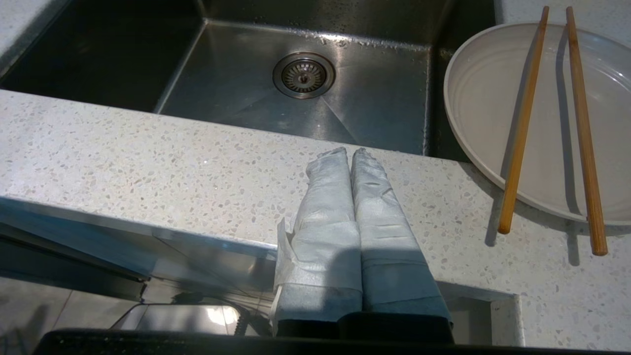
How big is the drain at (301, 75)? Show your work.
Actual span ≈ 11.7 cm
Edges: (272, 75), (334, 75)
Apparent span = 334 − 272 = 62 px
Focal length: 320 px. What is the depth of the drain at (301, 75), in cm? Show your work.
Distance from the camera = focal length × actual span / apparent span = 320 × 11.7 / 62 = 60.4 cm
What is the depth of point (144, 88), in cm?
53.0
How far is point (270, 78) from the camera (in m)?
0.597
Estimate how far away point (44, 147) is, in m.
0.268
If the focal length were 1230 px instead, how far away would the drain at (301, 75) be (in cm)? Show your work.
Distance from the camera = focal length × actual span / apparent span = 1230 × 11.7 / 62 = 232.1 cm
